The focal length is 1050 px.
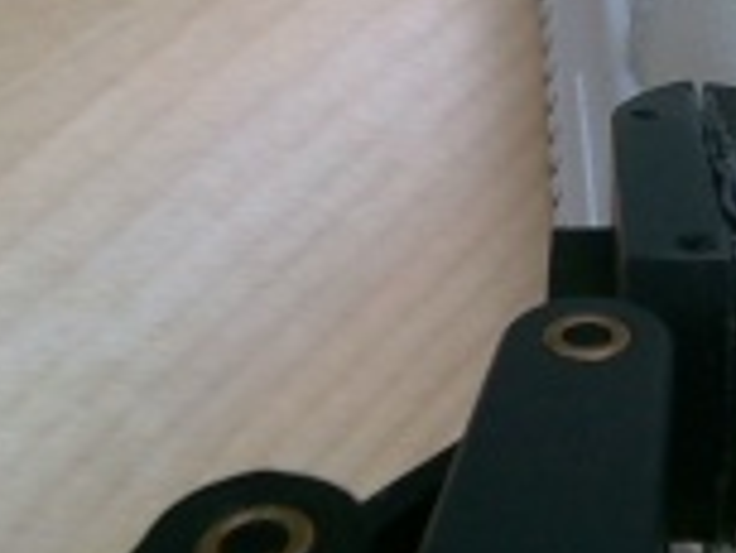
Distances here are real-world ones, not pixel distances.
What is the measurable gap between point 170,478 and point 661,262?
8.4cm

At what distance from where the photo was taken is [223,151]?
155mm

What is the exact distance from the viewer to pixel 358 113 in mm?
159

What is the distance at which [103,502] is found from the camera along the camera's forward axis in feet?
0.465

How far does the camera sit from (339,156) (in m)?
0.157

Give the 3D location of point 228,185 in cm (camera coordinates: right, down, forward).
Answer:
(-1.9, -1.3, 15.4)

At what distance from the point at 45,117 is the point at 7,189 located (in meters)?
0.011

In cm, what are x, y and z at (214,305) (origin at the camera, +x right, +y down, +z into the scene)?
(-2.0, 0.3, 14.9)

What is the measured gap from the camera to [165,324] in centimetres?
14.8

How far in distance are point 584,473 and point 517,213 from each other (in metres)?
0.099

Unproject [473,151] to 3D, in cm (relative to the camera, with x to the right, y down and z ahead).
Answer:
(1.7, -1.9, 16.0)

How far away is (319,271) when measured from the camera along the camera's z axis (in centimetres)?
15.2

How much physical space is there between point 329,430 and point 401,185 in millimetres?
37

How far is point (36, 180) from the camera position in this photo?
0.151 metres

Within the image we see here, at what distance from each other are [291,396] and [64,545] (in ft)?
0.102

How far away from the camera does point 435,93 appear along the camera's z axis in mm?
162

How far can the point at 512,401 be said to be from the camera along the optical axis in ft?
0.225
